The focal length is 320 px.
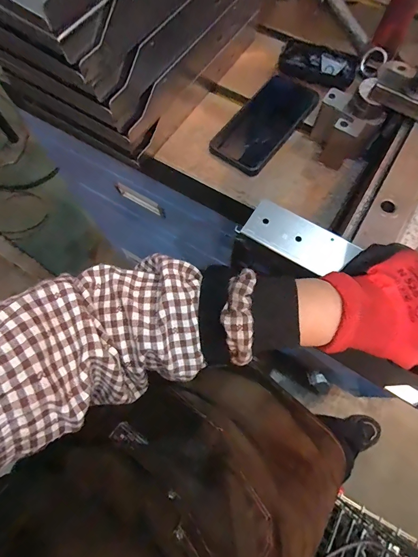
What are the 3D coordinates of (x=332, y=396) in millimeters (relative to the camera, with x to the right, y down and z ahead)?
(406, 390, 1044)

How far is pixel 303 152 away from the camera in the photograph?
1.414 feet

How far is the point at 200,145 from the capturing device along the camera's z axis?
44.2 centimetres

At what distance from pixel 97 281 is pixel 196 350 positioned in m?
0.093

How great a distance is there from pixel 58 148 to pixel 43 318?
135.8cm

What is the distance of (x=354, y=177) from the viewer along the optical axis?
41.6 cm

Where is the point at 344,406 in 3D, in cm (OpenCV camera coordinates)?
(43.8, 41.2, 102.2)

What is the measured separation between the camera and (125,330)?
23.3cm

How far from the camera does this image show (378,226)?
30.4 centimetres

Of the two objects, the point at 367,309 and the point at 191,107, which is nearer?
the point at 367,309

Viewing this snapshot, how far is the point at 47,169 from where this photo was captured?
1342 millimetres

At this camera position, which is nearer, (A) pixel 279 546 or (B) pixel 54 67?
(A) pixel 279 546

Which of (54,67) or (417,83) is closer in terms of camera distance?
(417,83)

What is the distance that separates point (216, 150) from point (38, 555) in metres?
0.431

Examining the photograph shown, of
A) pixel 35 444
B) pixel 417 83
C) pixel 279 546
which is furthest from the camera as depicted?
pixel 279 546

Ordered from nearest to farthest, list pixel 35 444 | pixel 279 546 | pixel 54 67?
pixel 35 444
pixel 279 546
pixel 54 67

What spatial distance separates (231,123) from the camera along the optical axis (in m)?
0.439

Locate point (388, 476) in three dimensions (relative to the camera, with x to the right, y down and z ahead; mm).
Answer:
(513, 568, 908)

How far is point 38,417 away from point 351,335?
0.213m

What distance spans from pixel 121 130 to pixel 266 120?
0.201 m

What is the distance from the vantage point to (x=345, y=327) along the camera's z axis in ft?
0.737

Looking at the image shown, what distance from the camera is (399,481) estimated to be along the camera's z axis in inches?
35.42
